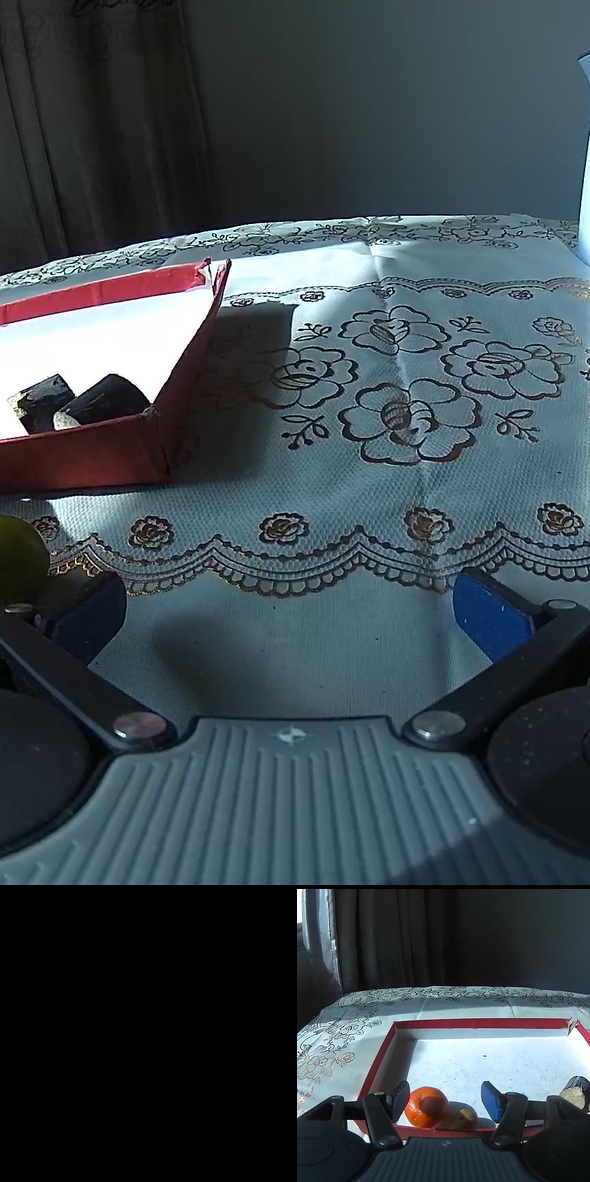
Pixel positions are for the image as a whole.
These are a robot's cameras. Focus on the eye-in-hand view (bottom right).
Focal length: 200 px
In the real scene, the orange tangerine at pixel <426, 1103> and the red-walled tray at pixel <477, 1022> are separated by 177 mm, point to point.
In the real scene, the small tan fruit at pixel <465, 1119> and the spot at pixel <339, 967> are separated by 604 mm, point to point.
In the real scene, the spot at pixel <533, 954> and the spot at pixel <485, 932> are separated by 336 mm, point to point.
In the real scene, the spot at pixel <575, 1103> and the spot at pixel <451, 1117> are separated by 137 mm, point to point.
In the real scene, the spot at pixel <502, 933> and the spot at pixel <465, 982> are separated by 416 mm, point to point.
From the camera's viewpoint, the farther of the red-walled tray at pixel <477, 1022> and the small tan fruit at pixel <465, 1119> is the red-walled tray.
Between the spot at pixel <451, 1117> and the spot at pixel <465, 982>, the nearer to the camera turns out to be the spot at pixel <451, 1117>.
